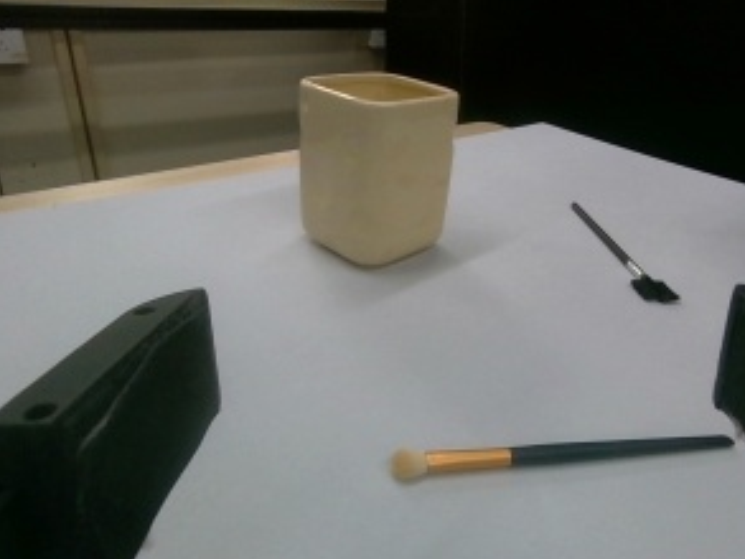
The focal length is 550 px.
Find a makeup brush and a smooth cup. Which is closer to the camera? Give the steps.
Makeup brush: pixel (413, 463), depth ≈ 22.2 cm
Smooth cup: pixel (377, 115), depth ≈ 31.1 cm
Comparison: 22.2 < 31.1
Closer to the camera: makeup brush
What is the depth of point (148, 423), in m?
0.071
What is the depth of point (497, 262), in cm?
39.3
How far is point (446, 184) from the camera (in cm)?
37.7
